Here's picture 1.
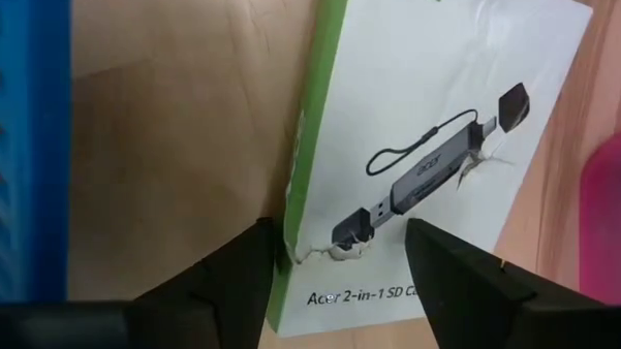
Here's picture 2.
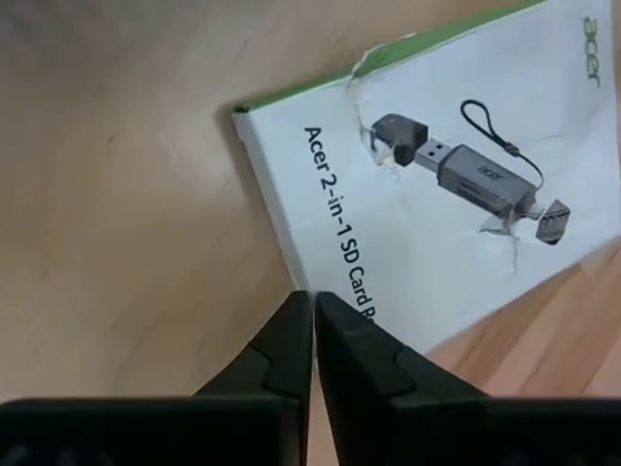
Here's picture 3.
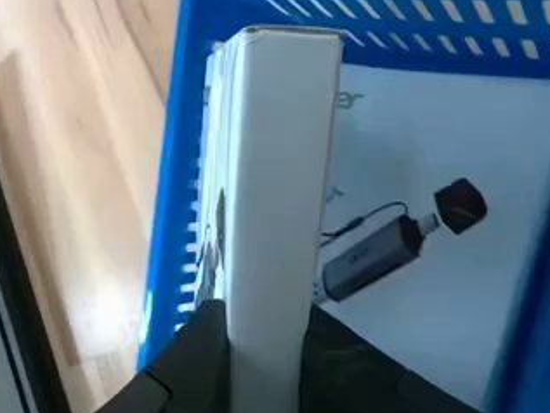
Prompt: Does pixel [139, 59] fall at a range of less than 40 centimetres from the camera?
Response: Yes.

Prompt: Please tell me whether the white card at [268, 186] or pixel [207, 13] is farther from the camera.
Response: pixel [207, 13]

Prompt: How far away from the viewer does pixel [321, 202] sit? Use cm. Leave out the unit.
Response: 8

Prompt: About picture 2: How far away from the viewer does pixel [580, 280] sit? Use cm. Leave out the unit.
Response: 12

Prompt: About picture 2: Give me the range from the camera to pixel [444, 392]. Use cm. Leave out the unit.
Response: 6

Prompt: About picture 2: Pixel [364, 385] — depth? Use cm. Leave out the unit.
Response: 7

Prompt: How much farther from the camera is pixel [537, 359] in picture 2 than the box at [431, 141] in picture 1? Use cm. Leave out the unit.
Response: 3

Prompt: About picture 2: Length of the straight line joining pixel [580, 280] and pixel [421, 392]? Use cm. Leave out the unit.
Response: 9

